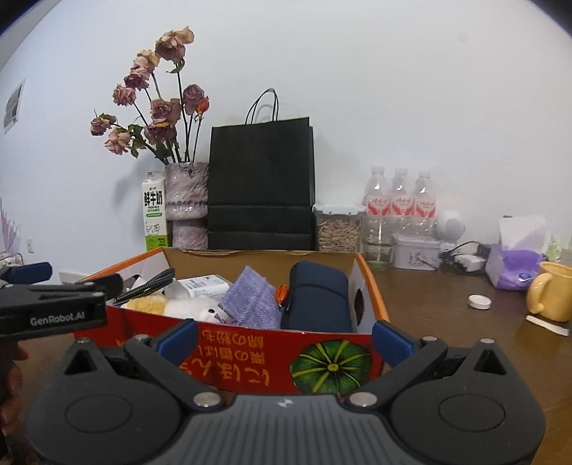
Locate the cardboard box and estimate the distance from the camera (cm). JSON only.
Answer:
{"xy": [250, 349], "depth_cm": 18.3}

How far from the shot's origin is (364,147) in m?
0.620

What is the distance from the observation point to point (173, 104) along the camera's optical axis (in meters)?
0.494

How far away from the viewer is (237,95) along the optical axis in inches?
25.33

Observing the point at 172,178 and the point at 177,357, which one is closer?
the point at 177,357

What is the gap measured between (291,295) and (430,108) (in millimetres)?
641

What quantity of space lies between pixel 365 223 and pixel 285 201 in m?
0.185

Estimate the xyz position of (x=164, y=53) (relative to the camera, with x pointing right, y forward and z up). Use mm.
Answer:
(-247, 378, 416)

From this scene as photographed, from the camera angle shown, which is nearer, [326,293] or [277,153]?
[326,293]

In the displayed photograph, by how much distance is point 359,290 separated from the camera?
0.996 ft

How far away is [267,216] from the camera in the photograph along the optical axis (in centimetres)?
59.9

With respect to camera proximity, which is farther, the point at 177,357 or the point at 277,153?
the point at 277,153

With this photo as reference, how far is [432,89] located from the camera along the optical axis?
53.1cm

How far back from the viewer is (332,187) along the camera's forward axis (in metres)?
0.664

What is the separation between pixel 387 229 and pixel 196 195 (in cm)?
46.6

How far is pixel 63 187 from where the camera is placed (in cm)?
86.5

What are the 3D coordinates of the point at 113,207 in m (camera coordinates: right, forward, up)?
(-0.640, 0.821, 0.188)

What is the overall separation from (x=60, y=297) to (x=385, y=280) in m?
0.484
